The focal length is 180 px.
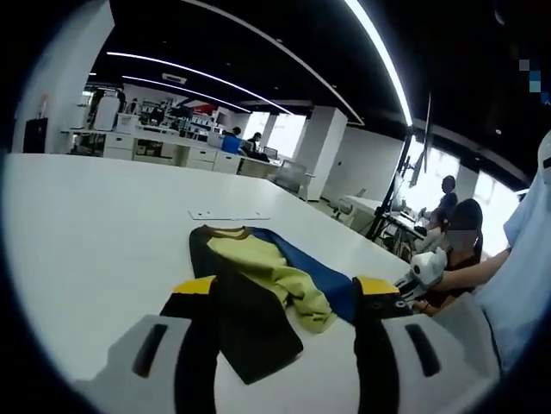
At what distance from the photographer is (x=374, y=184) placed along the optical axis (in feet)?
14.842

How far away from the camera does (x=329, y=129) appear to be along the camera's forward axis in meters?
4.170

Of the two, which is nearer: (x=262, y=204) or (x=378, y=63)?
(x=262, y=204)

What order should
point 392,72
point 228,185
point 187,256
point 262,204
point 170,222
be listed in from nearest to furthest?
point 187,256 < point 170,222 < point 262,204 < point 228,185 < point 392,72

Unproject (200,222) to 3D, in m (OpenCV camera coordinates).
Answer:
(-0.234, 0.055, 0.467)

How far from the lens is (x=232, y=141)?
2579mm

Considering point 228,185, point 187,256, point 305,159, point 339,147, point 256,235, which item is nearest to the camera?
point 187,256

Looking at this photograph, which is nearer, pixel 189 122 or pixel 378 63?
pixel 378 63

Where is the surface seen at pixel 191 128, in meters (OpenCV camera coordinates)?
(-2.912, -2.306, 4.847)

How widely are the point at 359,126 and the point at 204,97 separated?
5227mm

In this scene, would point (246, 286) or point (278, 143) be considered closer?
point (246, 286)

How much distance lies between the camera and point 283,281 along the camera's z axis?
0.312 metres

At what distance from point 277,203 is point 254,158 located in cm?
218.9

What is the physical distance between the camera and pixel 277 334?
214 mm

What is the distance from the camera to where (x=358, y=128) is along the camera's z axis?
4.834 m

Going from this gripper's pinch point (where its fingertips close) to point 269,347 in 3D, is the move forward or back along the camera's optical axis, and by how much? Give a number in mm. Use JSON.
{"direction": "forward", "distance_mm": 66}

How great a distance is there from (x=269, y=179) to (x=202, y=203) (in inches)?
98.50

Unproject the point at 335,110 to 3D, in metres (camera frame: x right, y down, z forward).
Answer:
(1.292, -2.314, 4.061)

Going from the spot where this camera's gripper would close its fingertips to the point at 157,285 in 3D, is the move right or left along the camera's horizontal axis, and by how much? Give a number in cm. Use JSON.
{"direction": "left", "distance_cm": 20.5}

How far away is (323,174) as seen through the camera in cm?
469.2

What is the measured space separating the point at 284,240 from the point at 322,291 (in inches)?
8.42

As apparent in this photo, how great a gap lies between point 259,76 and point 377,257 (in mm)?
4618

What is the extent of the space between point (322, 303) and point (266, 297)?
95mm

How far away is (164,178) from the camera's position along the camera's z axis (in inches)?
25.89

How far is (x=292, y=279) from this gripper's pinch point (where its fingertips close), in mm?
211

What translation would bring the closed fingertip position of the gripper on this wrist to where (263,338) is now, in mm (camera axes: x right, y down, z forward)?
(-26, 142, 79)

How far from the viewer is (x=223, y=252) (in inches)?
13.94
